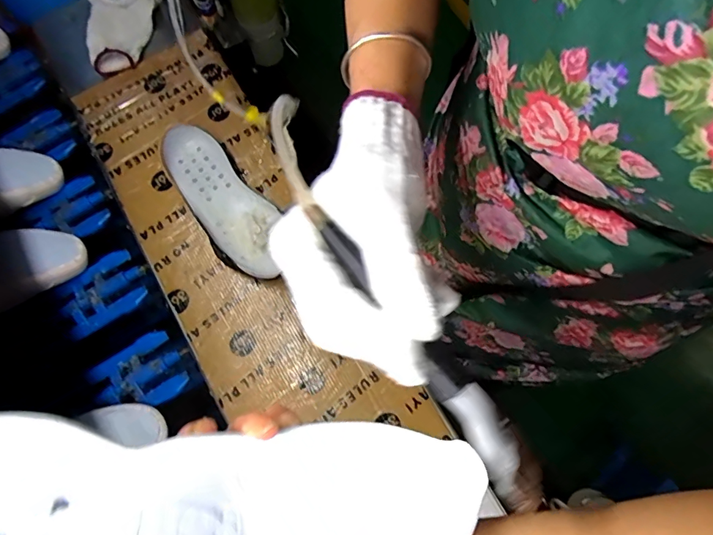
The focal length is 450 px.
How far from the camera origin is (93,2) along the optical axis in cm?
64.6

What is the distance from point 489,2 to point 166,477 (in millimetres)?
265

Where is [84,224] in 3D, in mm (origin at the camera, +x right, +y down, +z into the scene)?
(-393, -62, 657)

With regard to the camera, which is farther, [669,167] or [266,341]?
[266,341]

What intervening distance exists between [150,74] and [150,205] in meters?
0.203

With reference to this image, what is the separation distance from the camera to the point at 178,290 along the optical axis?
0.599m

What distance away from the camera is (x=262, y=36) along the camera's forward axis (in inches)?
30.38

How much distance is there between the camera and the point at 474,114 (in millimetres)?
341

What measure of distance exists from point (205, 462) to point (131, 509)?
0.109ft

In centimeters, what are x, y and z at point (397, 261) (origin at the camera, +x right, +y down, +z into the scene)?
(1.9, -0.3, 20.5)

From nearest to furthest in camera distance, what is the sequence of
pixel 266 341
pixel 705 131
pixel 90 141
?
1. pixel 705 131
2. pixel 266 341
3. pixel 90 141

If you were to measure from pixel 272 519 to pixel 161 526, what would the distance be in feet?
0.154

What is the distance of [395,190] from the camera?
8.60 inches

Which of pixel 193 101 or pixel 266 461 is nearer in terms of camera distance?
pixel 266 461

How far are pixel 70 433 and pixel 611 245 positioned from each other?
0.318 metres

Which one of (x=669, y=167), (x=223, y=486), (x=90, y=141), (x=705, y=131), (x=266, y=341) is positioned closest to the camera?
(x=705, y=131)

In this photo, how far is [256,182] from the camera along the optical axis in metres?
0.638

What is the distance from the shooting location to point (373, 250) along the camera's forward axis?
0.211m

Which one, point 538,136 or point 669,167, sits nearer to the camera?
point 669,167

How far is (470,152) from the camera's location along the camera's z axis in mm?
353

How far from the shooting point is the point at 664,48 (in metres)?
0.154

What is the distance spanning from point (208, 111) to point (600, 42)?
58.8 cm

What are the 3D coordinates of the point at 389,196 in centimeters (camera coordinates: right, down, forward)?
(1.6, -3.4, 21.6)
